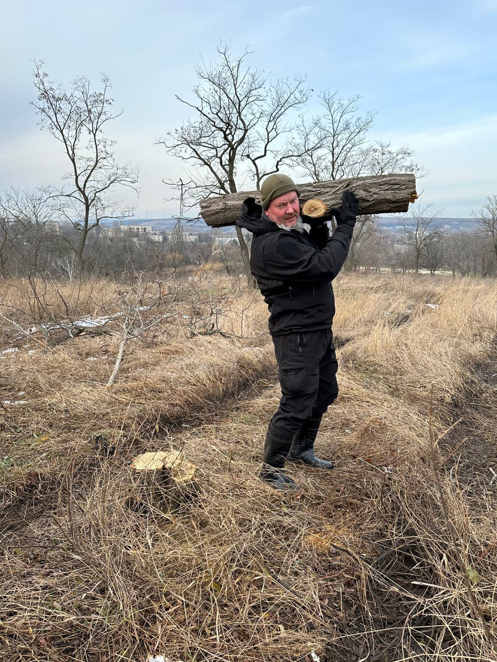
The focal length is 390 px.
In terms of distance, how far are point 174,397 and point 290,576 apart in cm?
242

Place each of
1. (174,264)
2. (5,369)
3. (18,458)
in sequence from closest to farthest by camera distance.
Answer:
1. (18,458)
2. (5,369)
3. (174,264)

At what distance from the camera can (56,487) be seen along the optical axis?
2.72 metres

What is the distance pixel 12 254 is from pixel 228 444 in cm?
1462

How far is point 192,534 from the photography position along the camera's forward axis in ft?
7.05

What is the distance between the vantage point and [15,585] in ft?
6.01

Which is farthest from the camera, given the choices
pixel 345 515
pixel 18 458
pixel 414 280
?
pixel 414 280

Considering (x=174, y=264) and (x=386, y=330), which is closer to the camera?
(x=386, y=330)

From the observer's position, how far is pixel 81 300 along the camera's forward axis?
868cm

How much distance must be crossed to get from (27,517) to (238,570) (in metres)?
1.46

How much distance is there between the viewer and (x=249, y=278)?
14506 mm

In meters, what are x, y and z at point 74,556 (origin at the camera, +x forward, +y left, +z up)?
(1.98, 0.89, -1.16)

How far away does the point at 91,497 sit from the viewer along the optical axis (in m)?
2.41

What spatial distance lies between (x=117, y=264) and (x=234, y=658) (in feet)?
87.7

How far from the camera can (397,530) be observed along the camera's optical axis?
217 cm

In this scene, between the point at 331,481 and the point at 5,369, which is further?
the point at 5,369

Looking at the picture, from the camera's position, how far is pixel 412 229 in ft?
119

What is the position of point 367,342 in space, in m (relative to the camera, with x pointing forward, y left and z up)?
(5.58, -1.73, -0.17)

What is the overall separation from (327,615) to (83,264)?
54.4ft

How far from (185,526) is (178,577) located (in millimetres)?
365

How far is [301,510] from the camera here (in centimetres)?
230

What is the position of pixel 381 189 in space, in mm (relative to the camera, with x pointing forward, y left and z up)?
(2757, -950, 1010)

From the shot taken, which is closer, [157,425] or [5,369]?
[157,425]
